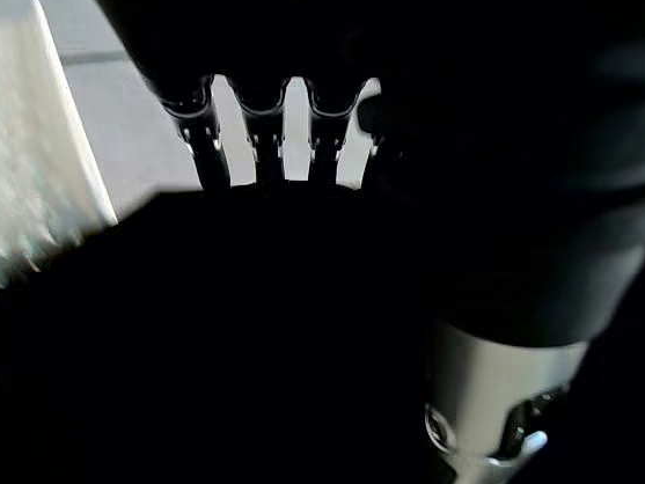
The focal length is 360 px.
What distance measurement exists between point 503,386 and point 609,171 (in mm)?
46

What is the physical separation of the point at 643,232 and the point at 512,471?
0.055m

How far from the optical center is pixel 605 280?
0.065 metres

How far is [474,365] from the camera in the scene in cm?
7.8

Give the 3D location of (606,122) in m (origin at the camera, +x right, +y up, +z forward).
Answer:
(0.042, 0.017, 0.056)

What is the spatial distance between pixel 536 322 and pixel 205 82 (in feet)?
0.332

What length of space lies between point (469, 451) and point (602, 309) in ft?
0.156

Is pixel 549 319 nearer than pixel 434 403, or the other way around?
pixel 549 319

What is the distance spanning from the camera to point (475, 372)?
7.9cm

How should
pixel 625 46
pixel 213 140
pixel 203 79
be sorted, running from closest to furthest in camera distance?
pixel 625 46 → pixel 203 79 → pixel 213 140

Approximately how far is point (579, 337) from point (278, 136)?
0.382 feet

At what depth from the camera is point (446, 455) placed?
90mm

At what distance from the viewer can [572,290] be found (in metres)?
0.065

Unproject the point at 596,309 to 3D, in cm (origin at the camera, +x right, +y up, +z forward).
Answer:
(5.0, -1.2, 6.6)

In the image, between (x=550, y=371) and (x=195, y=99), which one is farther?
(x=195, y=99)

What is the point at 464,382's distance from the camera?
81mm

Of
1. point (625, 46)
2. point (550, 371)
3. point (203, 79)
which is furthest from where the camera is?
point (203, 79)

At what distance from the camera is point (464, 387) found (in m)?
0.082

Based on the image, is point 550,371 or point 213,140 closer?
point 550,371

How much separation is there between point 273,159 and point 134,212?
0.207 feet

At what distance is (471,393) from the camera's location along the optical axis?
0.081 metres

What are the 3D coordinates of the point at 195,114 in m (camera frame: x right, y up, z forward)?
(-0.041, 0.041, 0.120)

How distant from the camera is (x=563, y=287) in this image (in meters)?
0.065
